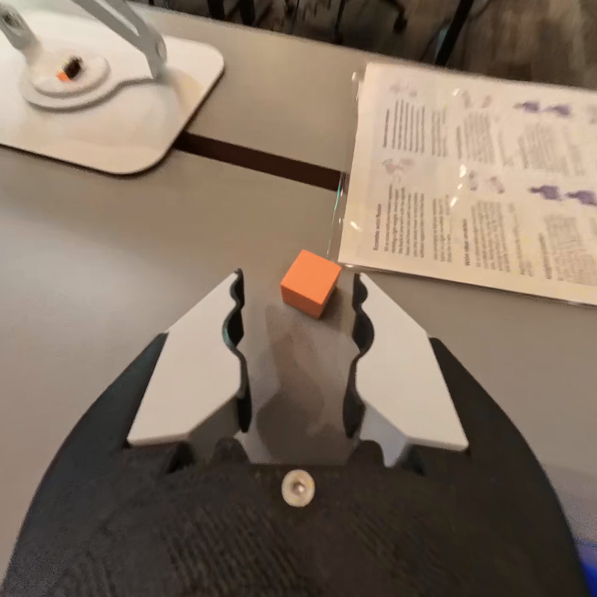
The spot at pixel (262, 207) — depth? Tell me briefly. 19.7 cm from the camera.
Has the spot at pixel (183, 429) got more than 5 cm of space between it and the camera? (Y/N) Y.
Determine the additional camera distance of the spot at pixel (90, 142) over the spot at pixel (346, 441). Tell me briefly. I'd say 7.2 cm.
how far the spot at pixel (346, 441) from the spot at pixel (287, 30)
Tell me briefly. Around 204.5 cm, point to point.
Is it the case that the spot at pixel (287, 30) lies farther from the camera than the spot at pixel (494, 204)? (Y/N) Y.
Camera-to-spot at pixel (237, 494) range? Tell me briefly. Close to 4.9 cm.
